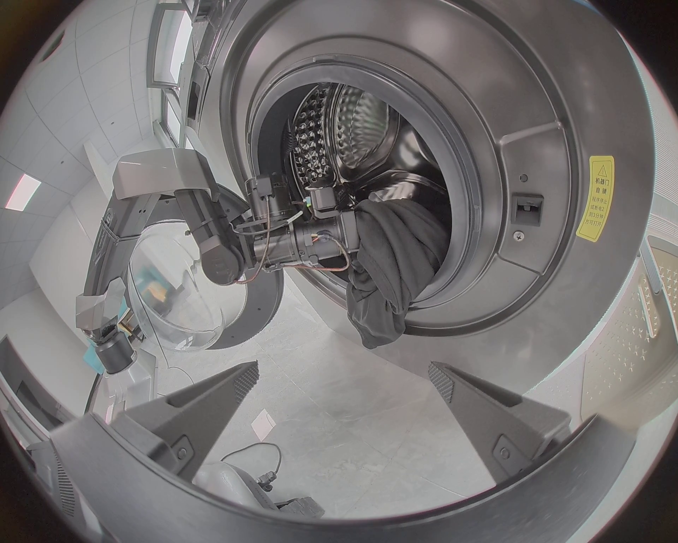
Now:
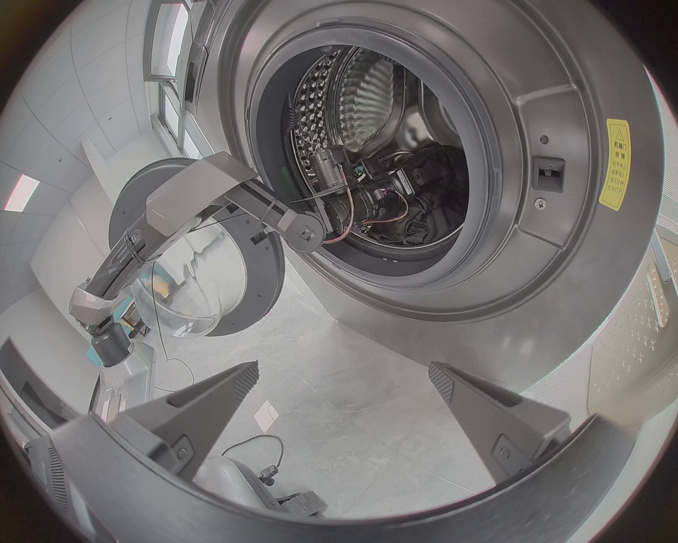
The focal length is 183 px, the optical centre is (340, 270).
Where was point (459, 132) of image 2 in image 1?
[442, 171]
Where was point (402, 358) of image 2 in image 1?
[397, 368]
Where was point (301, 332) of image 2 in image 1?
[298, 342]
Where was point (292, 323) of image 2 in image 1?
[290, 333]
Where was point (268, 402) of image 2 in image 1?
[265, 410]
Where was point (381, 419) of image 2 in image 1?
[376, 428]
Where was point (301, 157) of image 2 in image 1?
[300, 175]
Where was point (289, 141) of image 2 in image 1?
[288, 163]
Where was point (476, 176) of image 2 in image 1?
[459, 211]
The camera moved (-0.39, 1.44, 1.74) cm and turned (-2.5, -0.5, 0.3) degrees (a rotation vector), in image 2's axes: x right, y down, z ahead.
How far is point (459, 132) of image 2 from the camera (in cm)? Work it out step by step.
In image 1: (442, 171)
Lens distortion: too large to triangulate
Depth by eye ~ 8.7 cm
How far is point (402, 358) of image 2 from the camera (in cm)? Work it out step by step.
In image 1: (397, 368)
Lens distortion: too large to triangulate
Depth by eye ~ 46.7 cm
